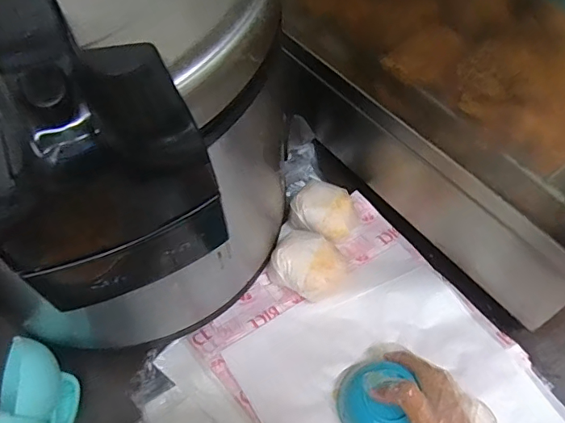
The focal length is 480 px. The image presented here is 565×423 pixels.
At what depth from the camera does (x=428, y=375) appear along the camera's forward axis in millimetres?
449

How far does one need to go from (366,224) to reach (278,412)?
0.843 feet

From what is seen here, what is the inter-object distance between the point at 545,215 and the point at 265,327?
0.993 feet

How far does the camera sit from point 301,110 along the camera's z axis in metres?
0.633

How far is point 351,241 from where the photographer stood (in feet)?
1.971

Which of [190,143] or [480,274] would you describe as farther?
[480,274]

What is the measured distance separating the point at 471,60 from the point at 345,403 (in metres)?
0.327

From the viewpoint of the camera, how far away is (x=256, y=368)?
19.88 inches

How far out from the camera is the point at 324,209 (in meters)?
0.567

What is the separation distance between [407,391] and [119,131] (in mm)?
322

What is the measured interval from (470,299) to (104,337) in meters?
0.398

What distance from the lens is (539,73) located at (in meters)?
0.382

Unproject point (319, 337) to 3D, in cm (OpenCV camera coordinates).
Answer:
(4.0, 13.7, 52.4)

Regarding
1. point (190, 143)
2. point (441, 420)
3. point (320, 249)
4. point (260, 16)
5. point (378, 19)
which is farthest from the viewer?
point (320, 249)

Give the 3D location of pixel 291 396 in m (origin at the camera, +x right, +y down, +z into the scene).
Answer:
(0.009, 0.189, 0.490)

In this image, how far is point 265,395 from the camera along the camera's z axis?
49.0 centimetres

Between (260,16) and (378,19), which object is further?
(378,19)

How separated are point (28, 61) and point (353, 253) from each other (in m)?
0.442

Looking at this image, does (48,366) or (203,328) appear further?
(203,328)

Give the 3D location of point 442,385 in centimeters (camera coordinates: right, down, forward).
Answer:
(14.6, 15.9, 43.8)

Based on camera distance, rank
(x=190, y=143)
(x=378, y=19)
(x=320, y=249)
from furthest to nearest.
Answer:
(x=320, y=249)
(x=378, y=19)
(x=190, y=143)

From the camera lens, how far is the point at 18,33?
21.7 cm

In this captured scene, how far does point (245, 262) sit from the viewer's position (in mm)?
538
